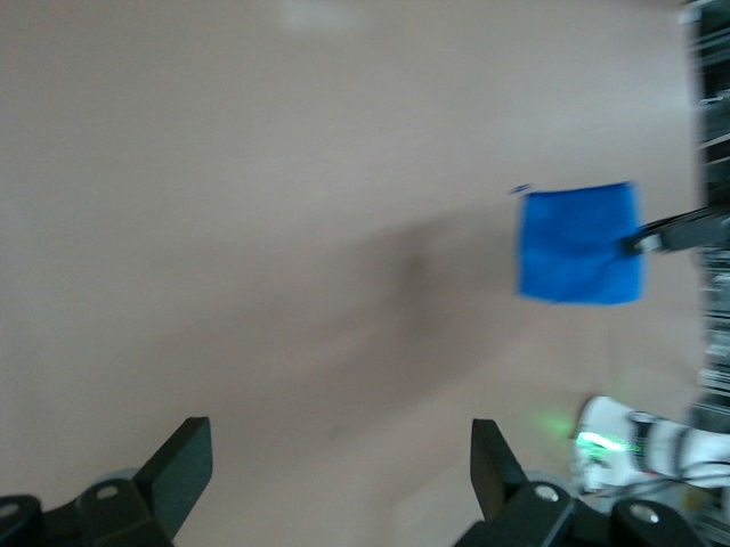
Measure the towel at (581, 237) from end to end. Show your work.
Actual span ≈ 14.1 cm
Opposite edges: (581, 189), (581, 303)
Span in the image = 303 − 189 = 114 px
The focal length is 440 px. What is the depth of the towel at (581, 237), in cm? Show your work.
Depth = focal length × actual span ÷ span in the image = 440 × 14.1 ÷ 114 = 54.4 cm
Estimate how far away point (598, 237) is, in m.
0.526
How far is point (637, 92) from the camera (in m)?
1.156
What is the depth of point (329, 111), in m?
0.649
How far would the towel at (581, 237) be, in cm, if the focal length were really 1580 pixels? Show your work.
Depth = focal length × actual span ÷ span in the image = 1580 × 14.1 ÷ 114 = 195.4 cm
